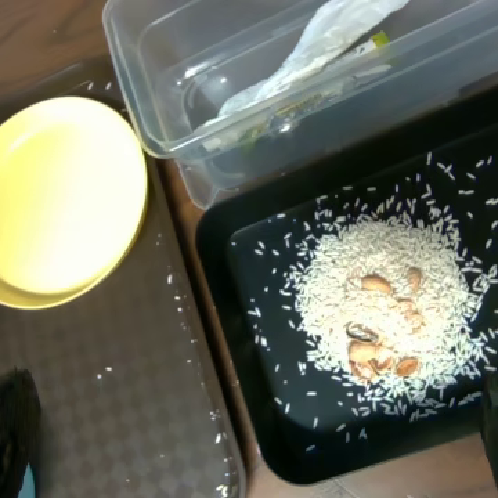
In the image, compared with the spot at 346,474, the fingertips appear higher.
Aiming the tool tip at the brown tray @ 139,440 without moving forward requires 8.4 cm left and 19.3 cm down.
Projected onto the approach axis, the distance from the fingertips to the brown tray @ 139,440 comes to 16.6 cm.
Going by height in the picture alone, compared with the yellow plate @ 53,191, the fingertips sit lower.
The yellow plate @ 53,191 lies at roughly 39.0 cm from the camera.
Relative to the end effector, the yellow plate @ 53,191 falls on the left.
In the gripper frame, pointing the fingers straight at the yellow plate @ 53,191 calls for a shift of 17.7 cm left and 4.7 cm down.
